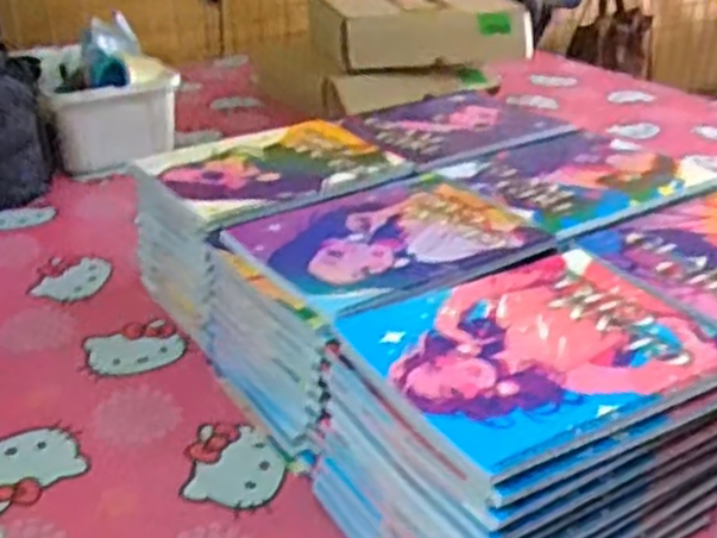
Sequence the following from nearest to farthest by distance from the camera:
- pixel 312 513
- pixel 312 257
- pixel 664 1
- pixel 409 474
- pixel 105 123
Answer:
1. pixel 409 474
2. pixel 312 513
3. pixel 312 257
4. pixel 105 123
5. pixel 664 1

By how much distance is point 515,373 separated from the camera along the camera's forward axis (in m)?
0.478

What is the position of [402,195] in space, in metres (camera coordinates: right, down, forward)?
(0.035, -0.058, 0.696)

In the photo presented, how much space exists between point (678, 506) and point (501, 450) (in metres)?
0.169

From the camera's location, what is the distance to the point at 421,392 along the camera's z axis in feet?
1.507

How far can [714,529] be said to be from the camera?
1.771 ft

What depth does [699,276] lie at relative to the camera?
22.89 inches

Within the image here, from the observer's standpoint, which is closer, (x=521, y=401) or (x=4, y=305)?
(x=521, y=401)

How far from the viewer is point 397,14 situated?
46.86 inches

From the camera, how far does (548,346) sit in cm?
50.2

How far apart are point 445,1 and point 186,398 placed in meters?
0.825

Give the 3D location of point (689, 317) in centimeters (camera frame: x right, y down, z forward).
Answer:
(20.1, 2.9, 53.3)

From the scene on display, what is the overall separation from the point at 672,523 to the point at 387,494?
17.8 cm

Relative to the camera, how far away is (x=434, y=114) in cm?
88.1

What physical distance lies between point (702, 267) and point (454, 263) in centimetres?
16.6

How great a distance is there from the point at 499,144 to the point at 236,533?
43.7 cm

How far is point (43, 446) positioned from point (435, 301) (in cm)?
29.4

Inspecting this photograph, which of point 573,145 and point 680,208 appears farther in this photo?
point 573,145

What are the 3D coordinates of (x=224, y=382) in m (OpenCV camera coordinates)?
(-0.101, 0.086, 0.657)

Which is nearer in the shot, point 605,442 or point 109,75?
point 605,442

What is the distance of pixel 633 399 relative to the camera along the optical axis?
45.2 cm

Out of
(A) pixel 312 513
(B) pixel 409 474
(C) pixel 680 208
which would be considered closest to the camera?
(B) pixel 409 474

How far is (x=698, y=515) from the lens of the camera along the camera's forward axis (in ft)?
1.766
